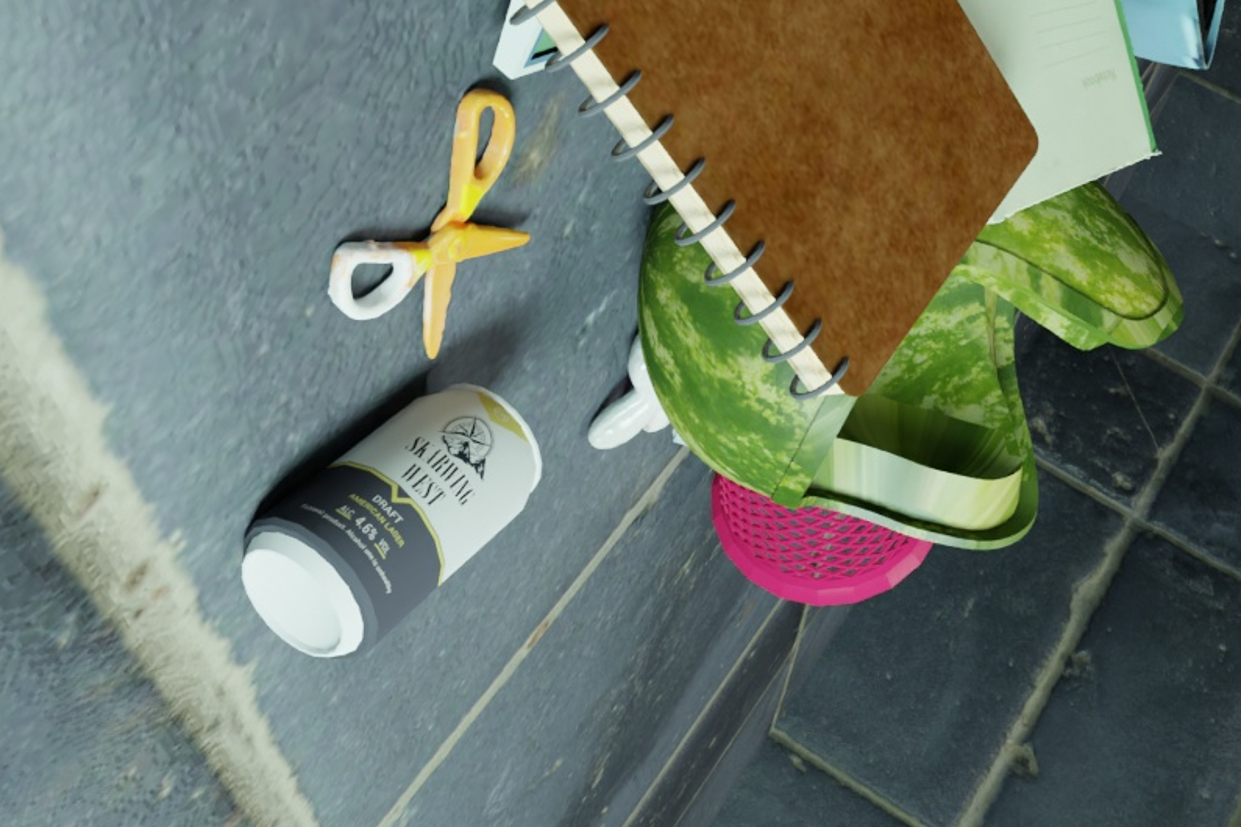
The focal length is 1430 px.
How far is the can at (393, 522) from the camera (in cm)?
57.4
